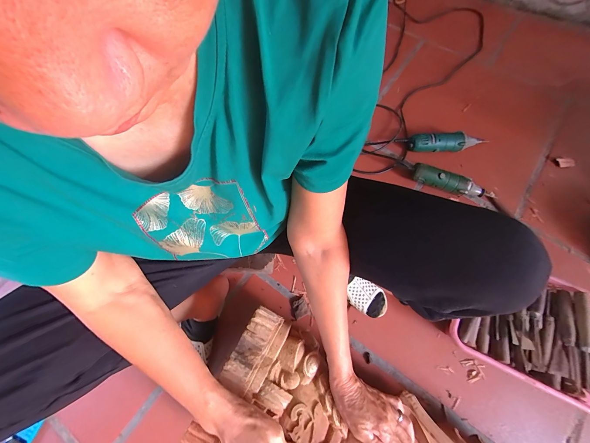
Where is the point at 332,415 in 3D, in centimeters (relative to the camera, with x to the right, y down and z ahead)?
(5.8, 29.9, 38.7)

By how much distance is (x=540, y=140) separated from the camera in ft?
2.489

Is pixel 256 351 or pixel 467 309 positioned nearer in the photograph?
pixel 467 309

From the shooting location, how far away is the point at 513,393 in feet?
1.764

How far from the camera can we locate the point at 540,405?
52.9 cm

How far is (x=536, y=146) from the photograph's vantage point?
76.9 cm

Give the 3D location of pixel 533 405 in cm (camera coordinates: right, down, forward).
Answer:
(50.3, 38.8, 53.0)

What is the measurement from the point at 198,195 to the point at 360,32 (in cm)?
21.2

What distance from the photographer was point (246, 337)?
40.9 cm

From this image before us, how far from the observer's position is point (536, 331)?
52.3 cm

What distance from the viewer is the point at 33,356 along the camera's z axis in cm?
26.7

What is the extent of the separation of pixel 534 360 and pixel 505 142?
656 millimetres

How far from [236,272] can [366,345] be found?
14.03 inches

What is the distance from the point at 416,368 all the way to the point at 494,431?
0.183 metres

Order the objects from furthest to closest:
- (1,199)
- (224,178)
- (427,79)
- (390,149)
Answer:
(427,79) > (390,149) > (224,178) > (1,199)

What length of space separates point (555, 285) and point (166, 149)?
0.815m

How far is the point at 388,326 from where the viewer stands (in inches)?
23.63

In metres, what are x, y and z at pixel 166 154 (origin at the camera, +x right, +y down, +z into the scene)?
(-0.112, -0.058, 0.217)

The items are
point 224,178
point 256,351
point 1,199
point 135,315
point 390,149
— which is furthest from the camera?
point 390,149

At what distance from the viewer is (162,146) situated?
21.0 cm

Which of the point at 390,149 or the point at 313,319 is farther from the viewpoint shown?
the point at 390,149

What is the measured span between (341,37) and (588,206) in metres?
0.980

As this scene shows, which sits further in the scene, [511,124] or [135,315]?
[511,124]
